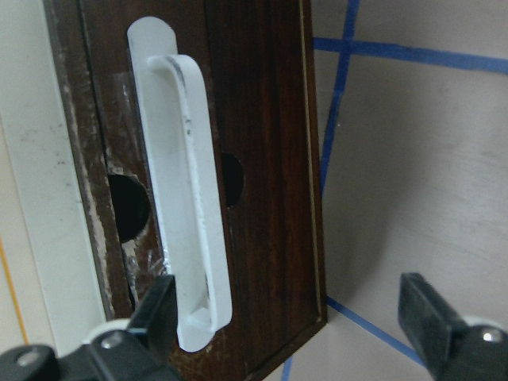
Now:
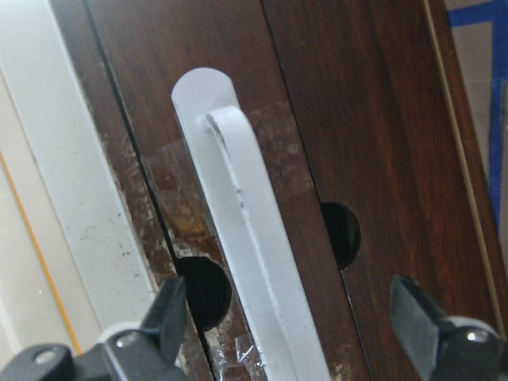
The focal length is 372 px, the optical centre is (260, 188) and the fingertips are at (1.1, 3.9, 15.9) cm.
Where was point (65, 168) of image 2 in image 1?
[17, 69]
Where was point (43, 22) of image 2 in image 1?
out of view
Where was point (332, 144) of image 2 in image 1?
[235, 109]
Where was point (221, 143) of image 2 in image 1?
[179, 80]
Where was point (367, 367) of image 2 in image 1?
[236, 284]
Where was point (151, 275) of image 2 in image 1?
[86, 184]
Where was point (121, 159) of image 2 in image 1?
[75, 74]
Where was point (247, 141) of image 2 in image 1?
[199, 85]
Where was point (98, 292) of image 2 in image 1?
[30, 194]
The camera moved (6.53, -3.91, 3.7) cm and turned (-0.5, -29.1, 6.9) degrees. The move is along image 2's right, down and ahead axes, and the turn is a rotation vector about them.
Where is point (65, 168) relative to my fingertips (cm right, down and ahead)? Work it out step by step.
Same point in image 1: (17, 69)
Lens distortion: small
With the camera's turn undone = (17, 69) rotated by (0.5, 29.1, -6.9) degrees = (223, 100)
Shift in x = 223 − 65 = 158 px
Pixels from centre = 223 − 260 = -37 px
Depth = (focal length × move right − pixels from centre × move ahead) / shift = (372 × 6.53 − (-37) × 3.7) / 158 = (2429.16 − (-136.9)) / 158 = 2566.06 / 158 = 16.2 cm
Right of the camera = (x − centre x) × depth / focal length = (65 − 260) × 16.2 / 372 = -8.5 cm
Down from the camera = (y − centre y) × depth / focal length = (168 − 188) × 16.2 / 372 = -0.9 cm
From the fingertips = (right, down, depth) − fingertips = (-8.5, -0.9, 16.2) − (1.1, 3.9, 15.9) = (-9.6, -4.8, 0.3) cm
Between the fingers? no
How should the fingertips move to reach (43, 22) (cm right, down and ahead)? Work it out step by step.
Same point in image 1: out of view, so can't triangulate
Depth ≈ 15.9 cm
Right of the camera = (x − centre x) × depth / focal length = (43 − 260) × 15.9 / 372 = -9.3 cm
Down from the camera = (y − centre y) × depth / focal length = (22 − 188) × 15.9 / 372 = -7.1 cm
From the fingertips = (right, down, depth) − fingertips = (-9.3, -7.1, 15.9) − (1.1, 3.9, 15.9) = (-10.4, -11.0, 0.0) cm
Between the fingers? no
